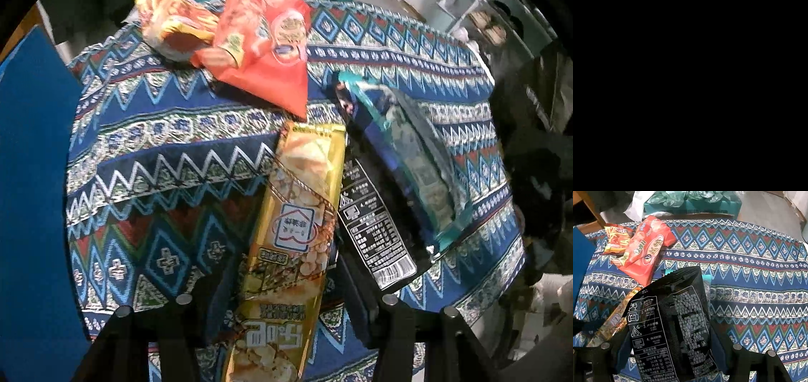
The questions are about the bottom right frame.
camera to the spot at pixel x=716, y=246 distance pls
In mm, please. 264
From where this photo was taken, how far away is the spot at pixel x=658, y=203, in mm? 332
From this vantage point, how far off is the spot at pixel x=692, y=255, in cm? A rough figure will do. 27
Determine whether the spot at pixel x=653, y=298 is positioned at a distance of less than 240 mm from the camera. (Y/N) Y
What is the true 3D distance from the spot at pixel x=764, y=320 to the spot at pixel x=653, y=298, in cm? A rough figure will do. 22
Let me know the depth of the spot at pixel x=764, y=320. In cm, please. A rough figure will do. 21
